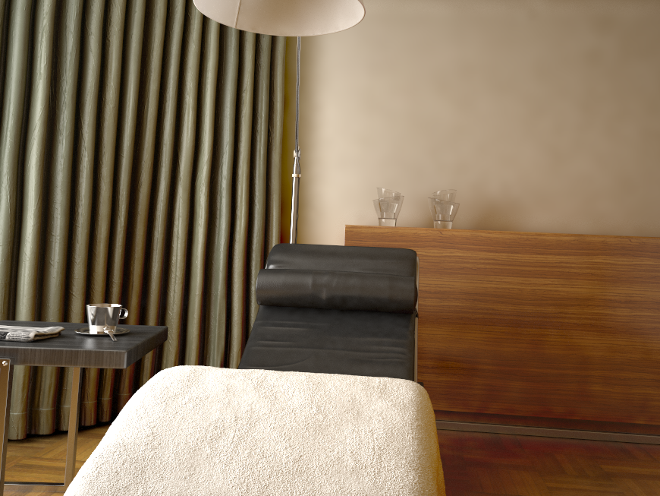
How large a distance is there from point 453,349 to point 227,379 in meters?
1.80

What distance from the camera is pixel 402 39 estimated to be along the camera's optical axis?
352cm

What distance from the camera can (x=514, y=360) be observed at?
3023 millimetres

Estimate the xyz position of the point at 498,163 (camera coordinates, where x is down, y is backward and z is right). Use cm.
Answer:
(-44, -346, 88)

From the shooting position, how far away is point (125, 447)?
122 centimetres

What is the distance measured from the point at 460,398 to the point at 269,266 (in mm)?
1132

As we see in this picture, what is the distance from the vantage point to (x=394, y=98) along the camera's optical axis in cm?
353

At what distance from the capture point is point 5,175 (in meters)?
2.57

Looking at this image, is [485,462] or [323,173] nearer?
[485,462]

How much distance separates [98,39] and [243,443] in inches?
83.8

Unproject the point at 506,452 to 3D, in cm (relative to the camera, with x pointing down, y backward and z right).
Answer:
(82, -277, 71)

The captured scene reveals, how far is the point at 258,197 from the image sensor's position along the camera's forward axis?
3292 mm

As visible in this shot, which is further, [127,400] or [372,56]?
[372,56]

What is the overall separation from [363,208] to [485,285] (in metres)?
0.82

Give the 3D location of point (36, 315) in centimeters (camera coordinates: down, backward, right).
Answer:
(26, -272, -117)

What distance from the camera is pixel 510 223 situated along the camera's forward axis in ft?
11.3

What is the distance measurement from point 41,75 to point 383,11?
5.90 feet

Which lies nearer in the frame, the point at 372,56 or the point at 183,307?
the point at 183,307

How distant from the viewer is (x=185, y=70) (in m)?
3.09

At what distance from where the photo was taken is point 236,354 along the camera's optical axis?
3217 millimetres

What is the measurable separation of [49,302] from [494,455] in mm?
1857

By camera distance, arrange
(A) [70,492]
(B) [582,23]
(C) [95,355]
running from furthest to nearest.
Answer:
1. (B) [582,23]
2. (C) [95,355]
3. (A) [70,492]

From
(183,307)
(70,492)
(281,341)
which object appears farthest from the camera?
(183,307)
